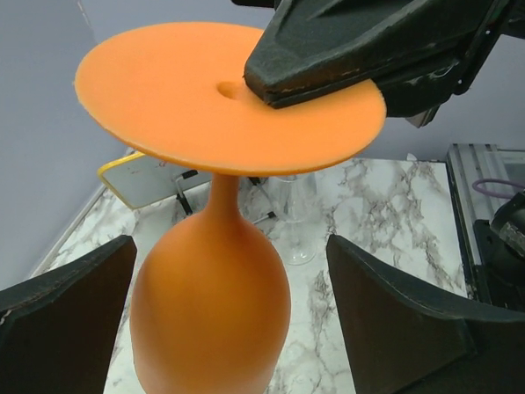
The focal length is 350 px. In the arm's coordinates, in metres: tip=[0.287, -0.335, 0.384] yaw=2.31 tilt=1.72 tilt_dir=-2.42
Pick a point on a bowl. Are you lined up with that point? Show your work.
Bowl: at (212, 319)
Where the gripper would land, going straight down: (230, 244)
Error right in the picture ≈ -0.005 m
Error up in the picture ≈ -0.036 m
Picture right, in the arm's axes = (cos(yaw), sin(yaw)) = (cos(2.31), sin(2.31)) = (-0.674, 0.739)
Picture up, in the arm's axes = (-sin(yaw), cos(yaw)) = (-0.739, -0.674)
Move = error right · picture right + error up · picture up = -0.005 · (-0.674, 0.739) + (-0.036) · (-0.739, -0.674) = (0.030, 0.021) m
Target = tip + move = (0.287, -0.335) + (0.030, 0.021) = (0.317, -0.314) m
Length of the move = √(0.030² + 0.021²) = 0.037 m
Lined up (within 0.02 m)? 0.037 ≥ 0.02, so no
